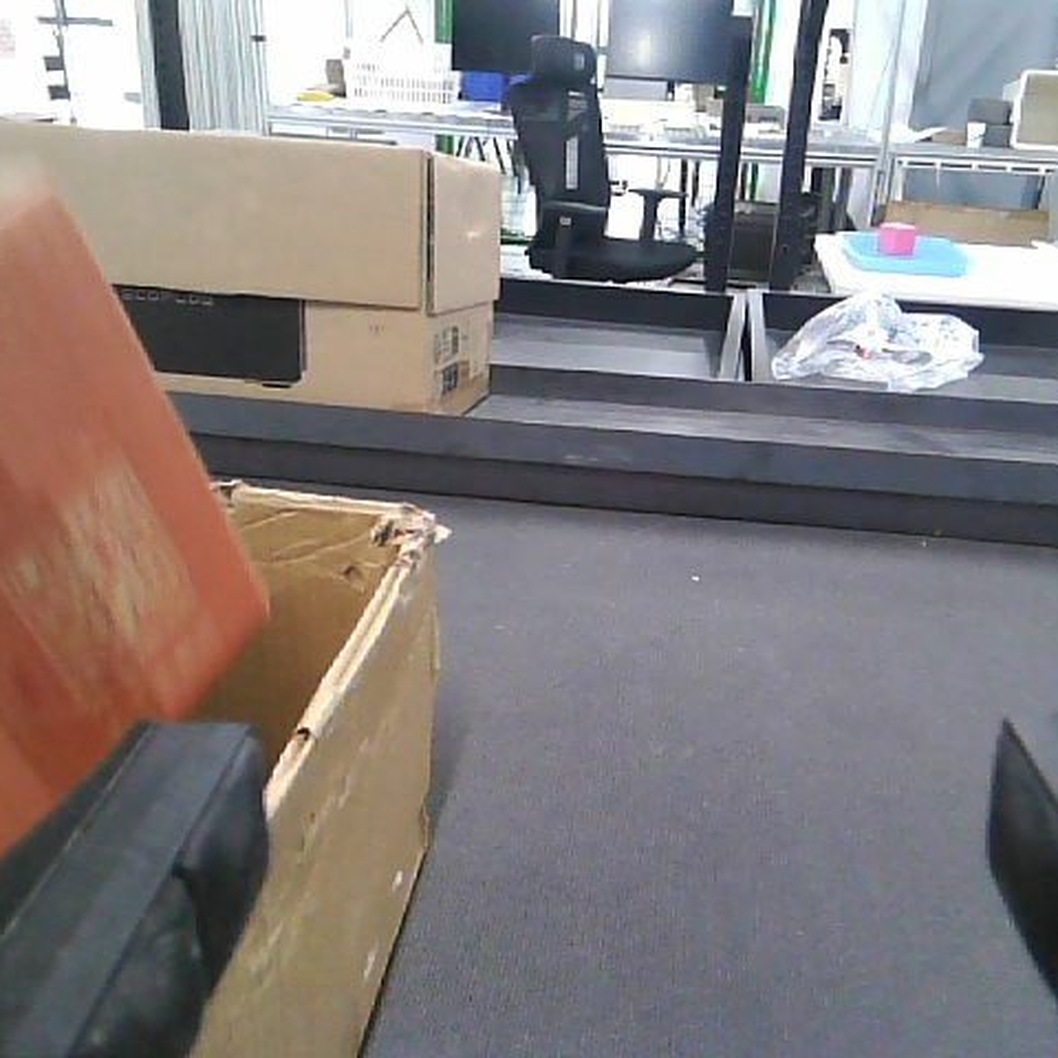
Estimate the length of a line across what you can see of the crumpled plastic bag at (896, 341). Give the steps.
Physical size: about 27.7 cm
Edges: (792, 333), (981, 349)
Size in pixels = sqrt((981 - 792)^2 + (349 - 333)^2) = 190 px
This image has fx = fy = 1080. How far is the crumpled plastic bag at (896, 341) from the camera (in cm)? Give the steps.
Distance from the camera = focal length * physical size / size in pixels = 1080 * 27.7 / 190 = 157.5 cm
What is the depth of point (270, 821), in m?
0.301
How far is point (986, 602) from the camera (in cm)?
82.8
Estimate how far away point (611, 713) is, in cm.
67.5
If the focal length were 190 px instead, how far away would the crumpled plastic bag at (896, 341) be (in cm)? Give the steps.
Distance from the camera = focal length * physical size / size in pixels = 190 * 27.7 / 190 = 27.7 cm
